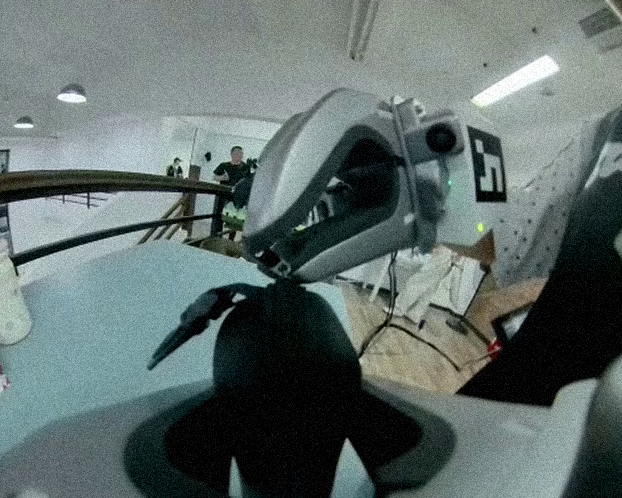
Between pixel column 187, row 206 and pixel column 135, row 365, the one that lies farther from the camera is pixel column 187, row 206.
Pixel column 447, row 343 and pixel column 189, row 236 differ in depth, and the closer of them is pixel column 447, row 343.
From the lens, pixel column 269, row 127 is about 410 cm away.
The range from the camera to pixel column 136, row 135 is 296 cm.
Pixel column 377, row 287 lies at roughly 270 cm from the camera.
